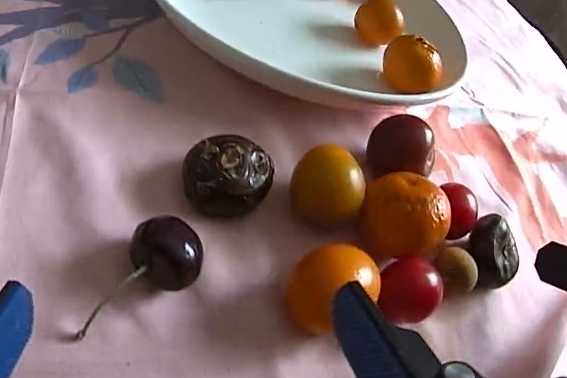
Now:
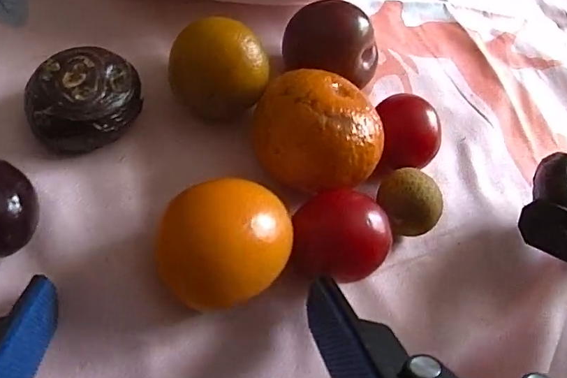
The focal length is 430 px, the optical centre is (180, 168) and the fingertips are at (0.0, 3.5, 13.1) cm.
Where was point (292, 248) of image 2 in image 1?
[379, 295]
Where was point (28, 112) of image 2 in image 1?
[187, 181]
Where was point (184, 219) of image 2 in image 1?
[314, 269]
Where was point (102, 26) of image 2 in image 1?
[230, 113]
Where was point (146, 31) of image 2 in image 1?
[265, 123]
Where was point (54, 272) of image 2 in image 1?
[210, 304]
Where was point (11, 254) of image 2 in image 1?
[179, 290]
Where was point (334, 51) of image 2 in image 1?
[408, 160]
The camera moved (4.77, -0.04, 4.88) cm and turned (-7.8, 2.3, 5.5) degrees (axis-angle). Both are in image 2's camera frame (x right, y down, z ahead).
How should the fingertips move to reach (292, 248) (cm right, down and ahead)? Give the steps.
Same point in image 1: (379, 295)
Lens distortion: too large to triangulate
Depth by eye ≈ 12.5 cm
Right of the camera ≈ 3.4 cm
Down from the camera ≈ 2.4 cm
From the fingertips = (right, down, depth) - fingertips = (3.4, 2.4, 12.5) - (0.0, 3.5, 13.1) = (3.4, -1.1, -0.6) cm
Would the fingertips close on that exact spot? maybe
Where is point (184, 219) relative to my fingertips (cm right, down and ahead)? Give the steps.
Same point in image 1: (314, 269)
Lens distortion: too large to triangulate
Depth by eye ≈ 10.9 cm
Right of the camera = (x - centre x) * depth / focal length = (184 - 180) * 10.9 / 430 = 0.1 cm
Down from the camera = (y - centre y) * depth / focal length = (219 - 168) * 10.9 / 430 = 1.3 cm
From the fingertips = (right, down, depth) - fingertips = (0.1, 1.3, 10.9) - (0.0, 3.5, 13.1) = (0.1, -2.2, -2.2) cm
Would the fingertips close on that exact spot? no
